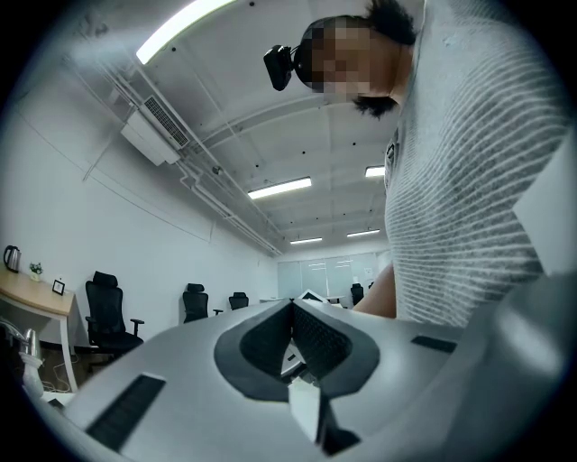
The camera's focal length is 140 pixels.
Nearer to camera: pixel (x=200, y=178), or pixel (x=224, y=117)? pixel (x=224, y=117)
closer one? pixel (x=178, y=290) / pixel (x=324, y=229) pixel (x=178, y=290)
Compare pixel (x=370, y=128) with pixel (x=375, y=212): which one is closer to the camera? pixel (x=370, y=128)
